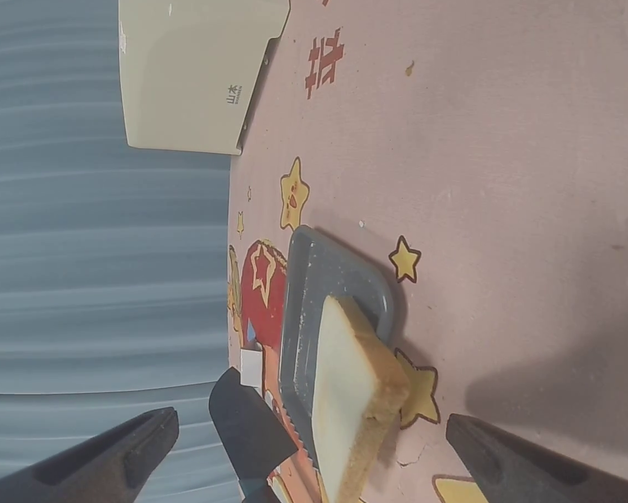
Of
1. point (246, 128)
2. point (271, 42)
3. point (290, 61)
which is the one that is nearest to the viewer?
point (290, 61)

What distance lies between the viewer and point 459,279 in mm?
96

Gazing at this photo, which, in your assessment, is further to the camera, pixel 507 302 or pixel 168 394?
pixel 168 394

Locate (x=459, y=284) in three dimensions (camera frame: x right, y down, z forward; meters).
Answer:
(0.052, 0.011, 0.096)

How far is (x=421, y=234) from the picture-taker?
0.11 meters

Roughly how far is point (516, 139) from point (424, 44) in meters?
0.06

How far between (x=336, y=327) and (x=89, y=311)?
1.08m

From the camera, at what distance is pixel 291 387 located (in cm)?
22.7

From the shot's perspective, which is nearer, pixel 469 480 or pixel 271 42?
pixel 469 480

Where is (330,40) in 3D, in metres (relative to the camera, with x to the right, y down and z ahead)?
(0.011, -0.144, 0.172)

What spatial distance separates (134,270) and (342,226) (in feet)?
3.06

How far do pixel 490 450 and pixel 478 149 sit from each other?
97 mm

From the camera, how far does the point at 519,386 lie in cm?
7.2

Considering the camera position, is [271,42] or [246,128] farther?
[246,128]

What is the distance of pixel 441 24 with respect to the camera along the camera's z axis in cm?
9.4

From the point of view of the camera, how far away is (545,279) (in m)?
0.07

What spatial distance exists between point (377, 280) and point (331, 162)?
0.283 ft

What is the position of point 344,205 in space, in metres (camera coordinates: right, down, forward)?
(0.017, -0.026, 0.164)

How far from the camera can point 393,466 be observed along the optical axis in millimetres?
121

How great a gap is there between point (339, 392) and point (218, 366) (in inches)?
44.35

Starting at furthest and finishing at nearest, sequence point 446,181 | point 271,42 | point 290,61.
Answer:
point 271,42 → point 290,61 → point 446,181

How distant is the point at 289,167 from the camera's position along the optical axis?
0.777 feet

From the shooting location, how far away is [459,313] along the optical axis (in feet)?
0.31
